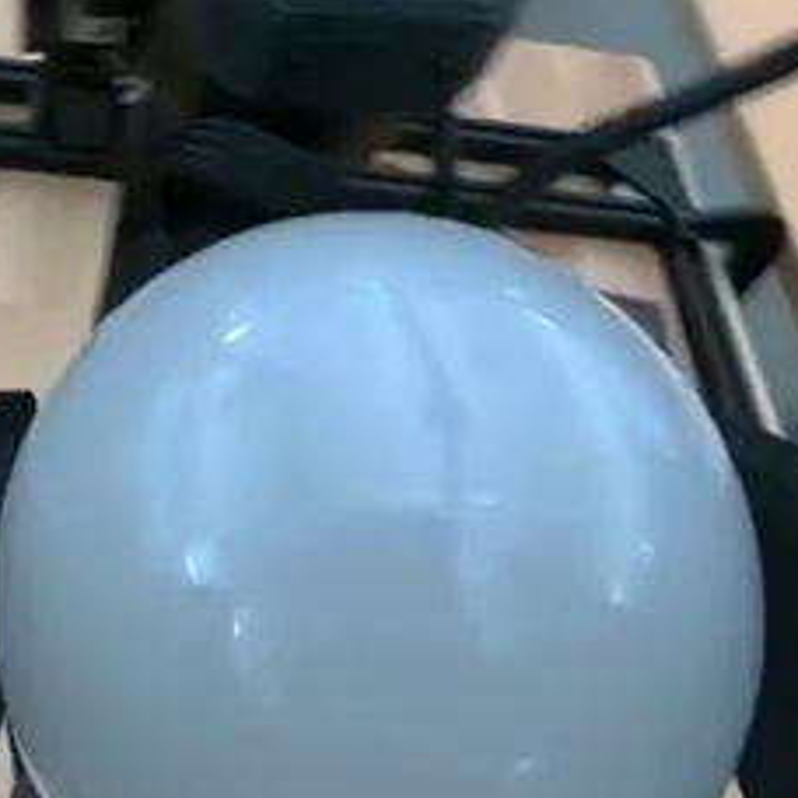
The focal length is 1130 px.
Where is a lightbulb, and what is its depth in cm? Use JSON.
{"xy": [379, 596], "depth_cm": 7.5}
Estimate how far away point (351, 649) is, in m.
0.074
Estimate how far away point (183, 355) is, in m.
0.086
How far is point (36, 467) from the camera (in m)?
0.087
